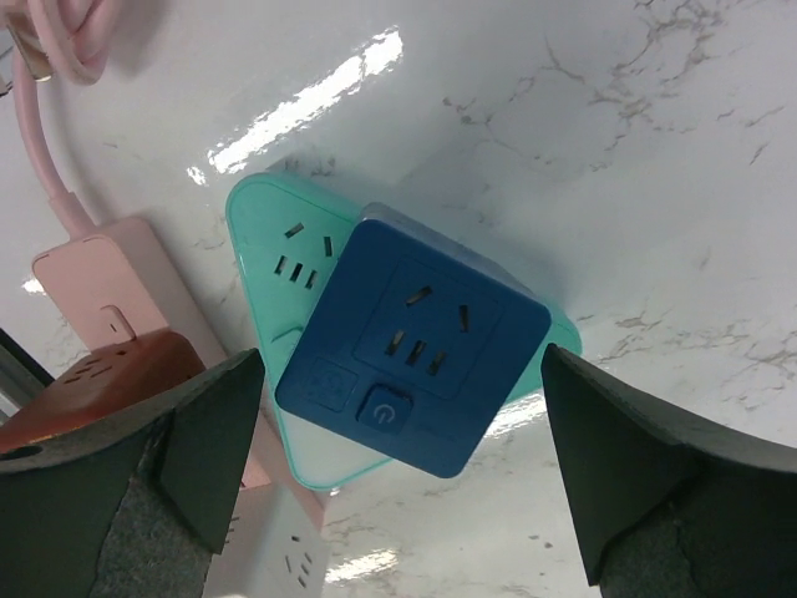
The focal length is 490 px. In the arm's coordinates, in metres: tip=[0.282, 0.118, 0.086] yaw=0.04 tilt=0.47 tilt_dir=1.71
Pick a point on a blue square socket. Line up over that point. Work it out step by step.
Blue square socket: pixel (425, 335)
Spot straight below the gripper: (399, 361)
Offset right in the picture: about 0.008 m
Offset up in the picture: about 0.017 m
Picture right, in the arm's axes = (cos(yaw), sin(yaw)) = (cos(0.04), sin(0.04)) = (0.999, 0.040)
Picture up, in the arm's axes = (-sin(yaw), cos(yaw)) = (-0.040, 0.999)
Move = offset right * picture right + offset up * picture up = 0.008 * (0.999, 0.040) + 0.017 * (-0.040, 0.999) = (0.007, 0.017) m
New position = tip + move = (0.282, 0.118) + (0.007, 0.017) = (0.289, 0.135) m
Distance to move = sqrt(0.007^2 + 0.017^2) = 0.018 m
Lined up already (within 0.02 m)? 0.018 < 0.02, so yes
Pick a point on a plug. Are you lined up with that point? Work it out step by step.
Plug: pixel (275, 555)
Spot straight below the gripper: (399, 361)
Offset right in the picture: about -0.058 m
Offset up in the picture: about -0.114 m
Picture right, in the arm's axes = (cos(yaw), sin(yaw)) = (cos(0.04), sin(0.04)) = (0.999, 0.040)
Picture up, in the arm's axes = (-sin(yaw), cos(yaw)) = (-0.040, 0.999)
Move = offset right * picture right + offset up * picture up = -0.058 * (0.999, 0.040) + (-0.114) * (-0.040, 0.999) = (-0.053, -0.116) m
New position = tip + move = (0.282, 0.118) + (-0.053, -0.116) = (0.229, 0.002) m
Distance to move = sqrt((-0.053)^2 + (-0.116)^2) = 0.128 m
Lined up (within 0.02 m)? 0.128 >= 0.02, so no
